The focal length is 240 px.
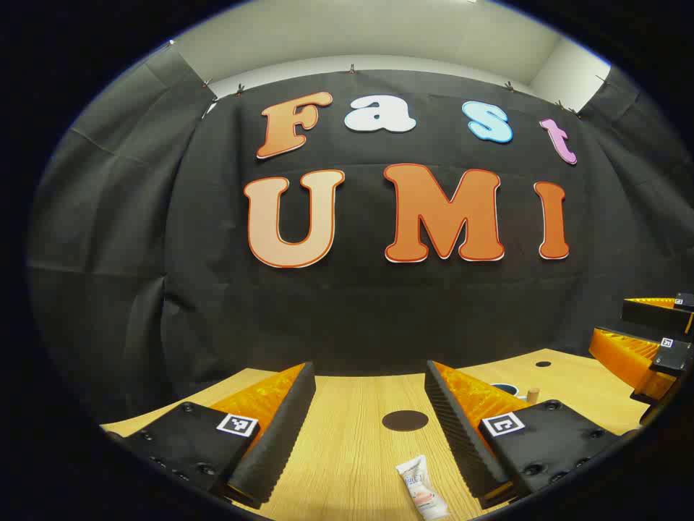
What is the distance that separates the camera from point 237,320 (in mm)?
552

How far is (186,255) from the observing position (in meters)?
0.54

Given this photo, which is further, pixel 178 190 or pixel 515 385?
pixel 178 190

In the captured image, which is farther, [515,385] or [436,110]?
[436,110]

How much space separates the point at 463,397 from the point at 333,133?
682mm

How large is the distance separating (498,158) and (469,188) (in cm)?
18.7

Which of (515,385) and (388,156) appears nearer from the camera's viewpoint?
(515,385)

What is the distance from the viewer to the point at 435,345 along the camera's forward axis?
20.69 inches

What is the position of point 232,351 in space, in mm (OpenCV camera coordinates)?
(-330, 283, 550)

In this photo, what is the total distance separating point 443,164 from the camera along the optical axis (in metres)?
0.54

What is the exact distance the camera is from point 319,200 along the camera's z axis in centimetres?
54.3

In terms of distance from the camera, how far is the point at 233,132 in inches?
22.79

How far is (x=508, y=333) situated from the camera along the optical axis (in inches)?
20.31

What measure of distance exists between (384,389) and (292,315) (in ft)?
1.01

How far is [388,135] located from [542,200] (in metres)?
0.53

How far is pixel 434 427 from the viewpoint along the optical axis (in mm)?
293

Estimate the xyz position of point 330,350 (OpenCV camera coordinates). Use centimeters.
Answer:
(-4.5, 25.5, 54.0)

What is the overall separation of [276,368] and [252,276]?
28.9 cm

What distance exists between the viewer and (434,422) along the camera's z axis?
309 millimetres

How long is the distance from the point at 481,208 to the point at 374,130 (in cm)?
38.0

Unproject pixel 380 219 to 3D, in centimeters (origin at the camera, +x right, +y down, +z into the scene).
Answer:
(7.9, -11.1, 53.8)
